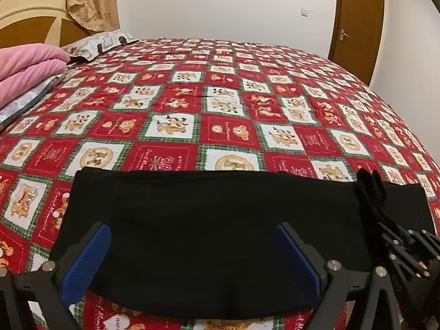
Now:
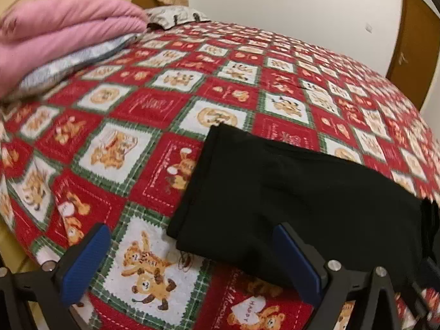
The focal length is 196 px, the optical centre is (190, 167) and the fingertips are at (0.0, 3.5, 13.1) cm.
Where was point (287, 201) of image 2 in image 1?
[133, 231]
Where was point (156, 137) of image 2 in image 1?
[48, 187]
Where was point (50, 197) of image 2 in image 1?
out of view
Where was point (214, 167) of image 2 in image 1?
[73, 209]
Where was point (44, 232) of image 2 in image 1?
out of view
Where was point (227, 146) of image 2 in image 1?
[84, 188]
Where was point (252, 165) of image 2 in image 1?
[102, 201]
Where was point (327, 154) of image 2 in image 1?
[199, 170]
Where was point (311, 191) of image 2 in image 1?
[161, 217]
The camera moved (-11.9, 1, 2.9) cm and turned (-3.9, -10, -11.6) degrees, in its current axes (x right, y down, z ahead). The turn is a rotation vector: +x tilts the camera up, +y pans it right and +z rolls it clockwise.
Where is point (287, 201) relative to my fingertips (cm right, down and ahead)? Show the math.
In image 1: (133, 231)
Lens distortion: too large to triangulate
Depth by eye: about 15.6 cm
Right of the camera: about 8.6 cm
Down from the camera: about 3.0 cm
Offset = (right, down, depth) - fingertips = (8.6, 3.0, 15.6) - (0.0, 3.5, 13.1) = (8.6, -0.5, 2.5) cm
Between the fingers? no
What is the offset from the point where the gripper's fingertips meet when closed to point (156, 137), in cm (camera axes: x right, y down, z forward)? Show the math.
In image 1: (48, 187)
Lens distortion: too large to triangulate
Depth by eye: about 22.7 cm
Right of the camera: about -4.1 cm
Down from the camera: about -3.5 cm
Offset = (right, down, depth) - fingertips = (-4.1, -3.5, 22.7) - (0.0, 3.5, 13.1) = (-4.1, -7.0, 9.6) cm
Between the fingers? no
